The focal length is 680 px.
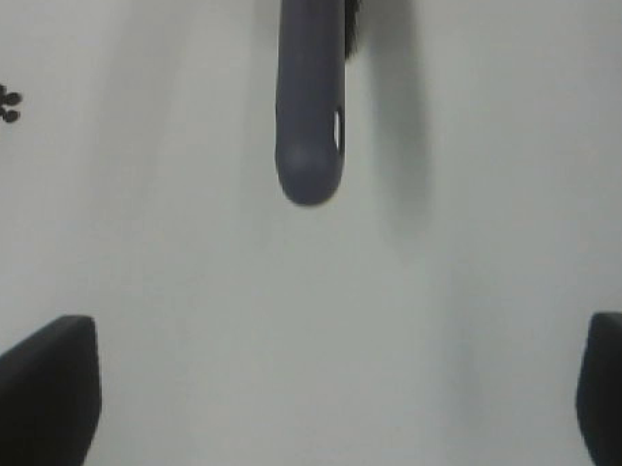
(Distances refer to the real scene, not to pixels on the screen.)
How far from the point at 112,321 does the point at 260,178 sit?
0.389ft

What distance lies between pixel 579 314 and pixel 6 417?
13.08 inches

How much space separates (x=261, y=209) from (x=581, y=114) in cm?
19.8

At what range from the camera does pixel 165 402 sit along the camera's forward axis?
390 millimetres

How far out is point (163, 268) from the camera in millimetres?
407

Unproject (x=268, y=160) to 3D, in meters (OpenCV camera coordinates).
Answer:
(-0.026, -0.044, 0.414)

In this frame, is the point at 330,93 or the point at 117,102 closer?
the point at 330,93

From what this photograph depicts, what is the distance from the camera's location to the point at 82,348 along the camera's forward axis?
0.375ft

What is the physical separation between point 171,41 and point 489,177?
0.728ft

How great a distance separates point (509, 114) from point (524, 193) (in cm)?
5.0

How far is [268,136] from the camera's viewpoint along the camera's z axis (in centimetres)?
41.7

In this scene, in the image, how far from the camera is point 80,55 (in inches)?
17.66

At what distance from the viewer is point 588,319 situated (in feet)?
1.203

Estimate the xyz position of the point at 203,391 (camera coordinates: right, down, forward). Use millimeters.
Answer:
(-60, 88, 388)

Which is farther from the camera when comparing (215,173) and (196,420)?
(215,173)

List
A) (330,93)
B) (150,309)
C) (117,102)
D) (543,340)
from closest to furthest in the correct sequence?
(330,93) → (543,340) → (150,309) → (117,102)

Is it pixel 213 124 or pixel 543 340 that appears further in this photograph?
pixel 213 124

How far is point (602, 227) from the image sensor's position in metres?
0.376

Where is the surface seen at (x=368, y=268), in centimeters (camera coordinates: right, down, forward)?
(3.3, 2.0, 39.0)

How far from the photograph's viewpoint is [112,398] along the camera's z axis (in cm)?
39.5

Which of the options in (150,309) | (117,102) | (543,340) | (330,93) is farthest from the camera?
(117,102)

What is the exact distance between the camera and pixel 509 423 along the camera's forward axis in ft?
1.186

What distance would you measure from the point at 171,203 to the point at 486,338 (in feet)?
0.657
